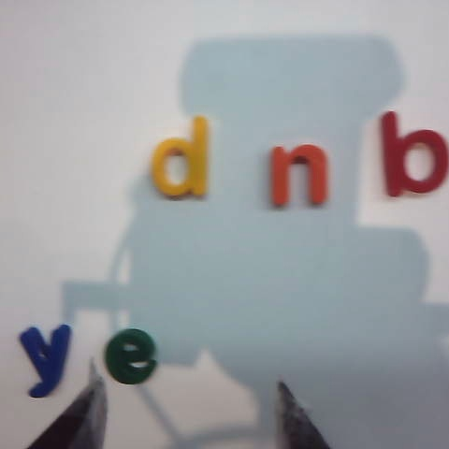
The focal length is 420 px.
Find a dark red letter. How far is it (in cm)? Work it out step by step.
Location: (397, 147)
Endpoints: (384, 154), (448, 150)
Apparent span = √((448 − 384)² + (154 − 150)²) = 64 px
Physical span ≈ 2.3 cm
Distance from the camera = focal length × physical span ÷ apparent span = 420 × 2.3 ÷ 64 = 15.1 cm
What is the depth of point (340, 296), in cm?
17.5
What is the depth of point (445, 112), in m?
0.160
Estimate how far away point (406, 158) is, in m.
0.162
